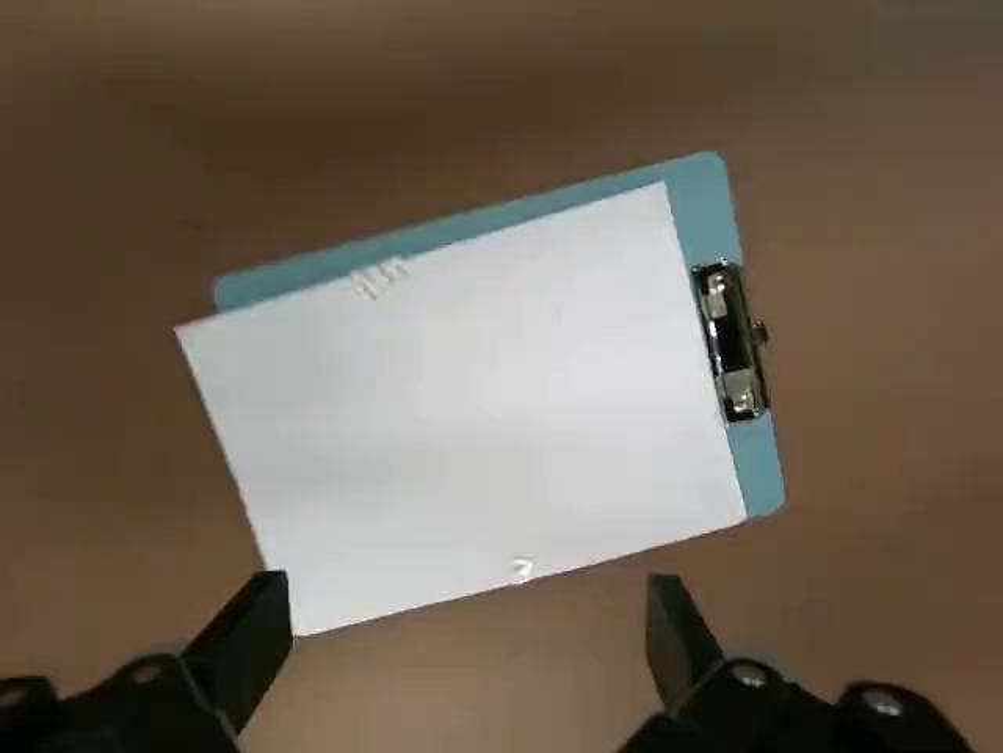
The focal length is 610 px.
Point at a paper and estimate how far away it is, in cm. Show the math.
Location: (481, 414)
Edges: (239, 484), (706, 350)
Apparent size = √((706 − 239)² + (484 − 350)²) = 486 px
Physical size ≈ 29.6 cm
Distance = focal length × physical size ÷ apparent size = 610 × 29.6 ÷ 486 = 37.2 cm
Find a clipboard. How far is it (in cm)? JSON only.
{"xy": [695, 179], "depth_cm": 34.8}
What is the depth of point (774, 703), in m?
0.09
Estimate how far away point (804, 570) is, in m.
0.39
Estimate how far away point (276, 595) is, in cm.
13.4
